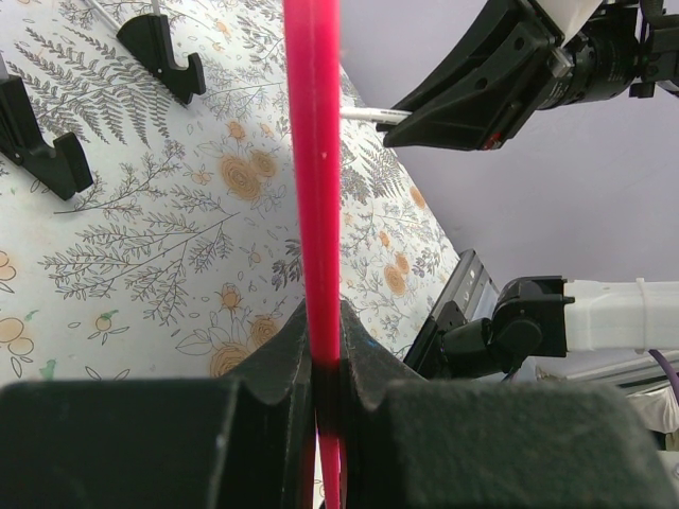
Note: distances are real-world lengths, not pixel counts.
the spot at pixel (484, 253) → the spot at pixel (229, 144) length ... 51.3 cm
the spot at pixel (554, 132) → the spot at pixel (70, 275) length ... 63.9 cm
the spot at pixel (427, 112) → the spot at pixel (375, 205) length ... 23.0 cm
